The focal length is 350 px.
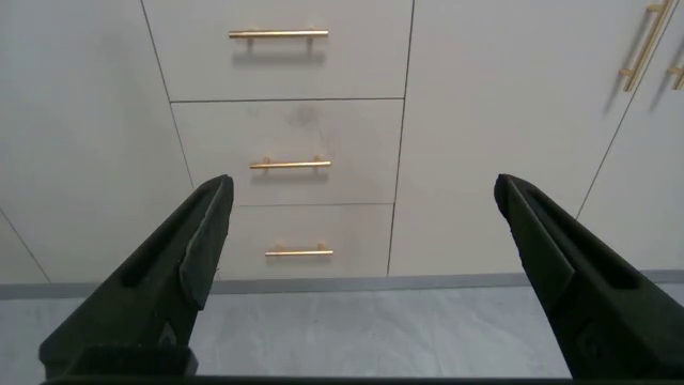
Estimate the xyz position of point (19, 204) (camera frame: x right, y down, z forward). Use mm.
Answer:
(-672, 30, 726)

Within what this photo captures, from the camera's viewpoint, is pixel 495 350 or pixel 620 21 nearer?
pixel 620 21

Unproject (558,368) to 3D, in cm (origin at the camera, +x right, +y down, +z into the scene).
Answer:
(48.9, 39.8, 77.0)

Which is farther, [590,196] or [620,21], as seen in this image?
[590,196]

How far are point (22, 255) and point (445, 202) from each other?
0.99 meters

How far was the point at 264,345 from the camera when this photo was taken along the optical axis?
0.81m

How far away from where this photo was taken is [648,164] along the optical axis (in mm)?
720

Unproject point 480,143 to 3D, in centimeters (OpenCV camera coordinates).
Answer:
(27.3, -9.1, 67.5)

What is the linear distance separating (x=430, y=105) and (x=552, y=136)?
0.26 meters

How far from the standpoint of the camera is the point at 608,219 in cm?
81.3

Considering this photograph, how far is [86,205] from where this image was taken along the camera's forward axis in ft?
2.38

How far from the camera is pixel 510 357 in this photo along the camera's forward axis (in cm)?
78.6

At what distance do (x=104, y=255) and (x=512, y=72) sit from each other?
0.95m

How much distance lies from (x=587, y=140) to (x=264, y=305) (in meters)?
0.81

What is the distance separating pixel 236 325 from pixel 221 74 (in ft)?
1.93

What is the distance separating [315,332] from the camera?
0.83 metres

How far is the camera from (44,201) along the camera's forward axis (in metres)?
0.72

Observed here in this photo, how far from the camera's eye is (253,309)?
870mm

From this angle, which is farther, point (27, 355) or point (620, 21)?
point (27, 355)

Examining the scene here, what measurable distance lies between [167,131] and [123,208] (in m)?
0.23

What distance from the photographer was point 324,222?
30.42 inches
